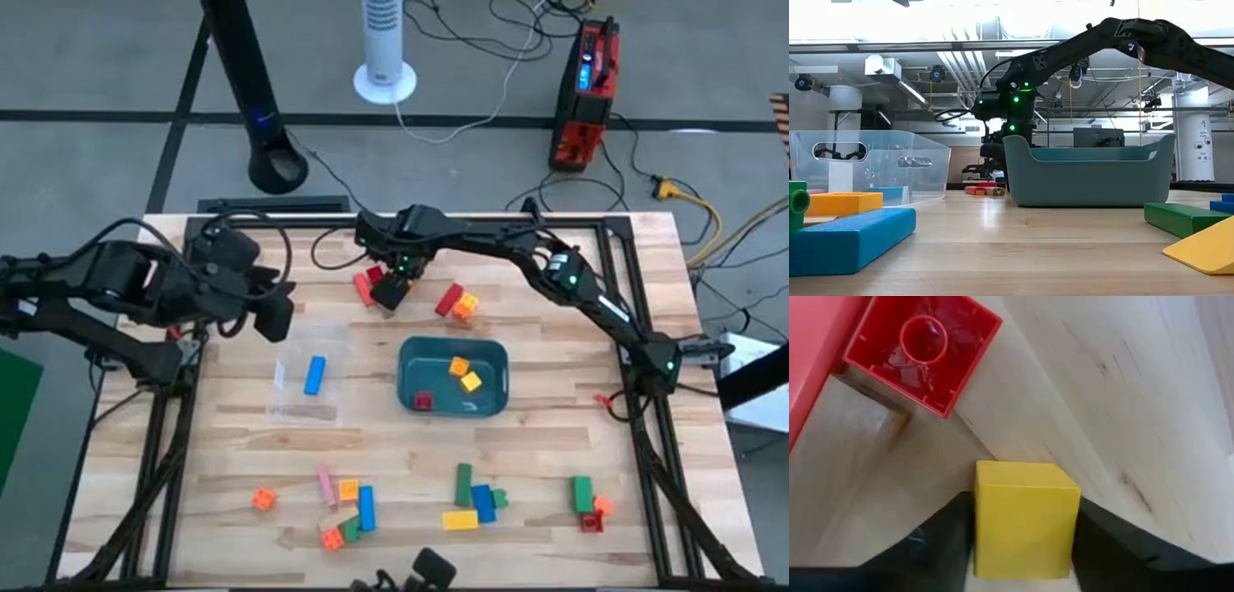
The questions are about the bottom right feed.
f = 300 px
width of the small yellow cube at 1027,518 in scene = 1.2 in
